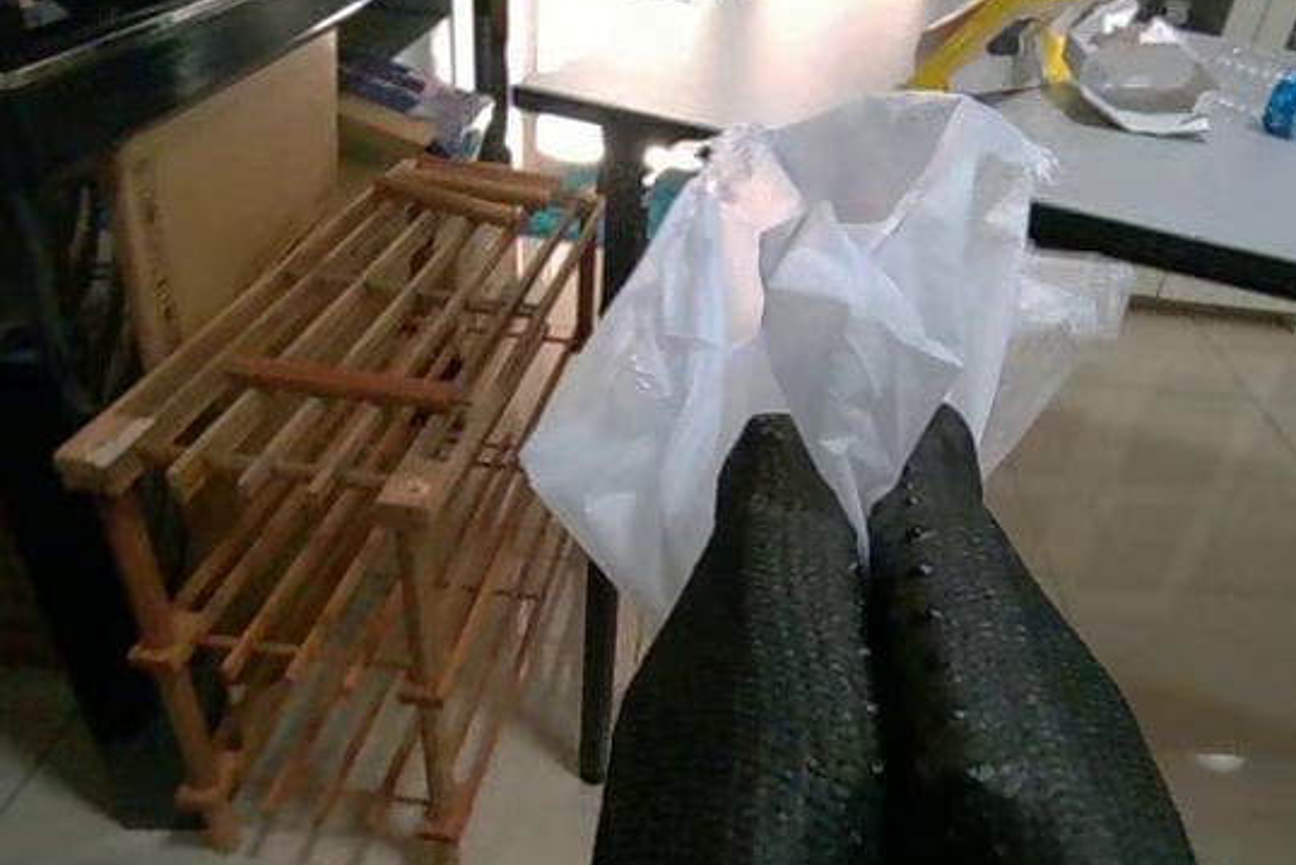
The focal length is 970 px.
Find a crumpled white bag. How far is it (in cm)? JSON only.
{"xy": [810, 309], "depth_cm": 9.0}
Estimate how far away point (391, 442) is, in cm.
71.0
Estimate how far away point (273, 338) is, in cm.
76.8
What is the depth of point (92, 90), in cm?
60.5
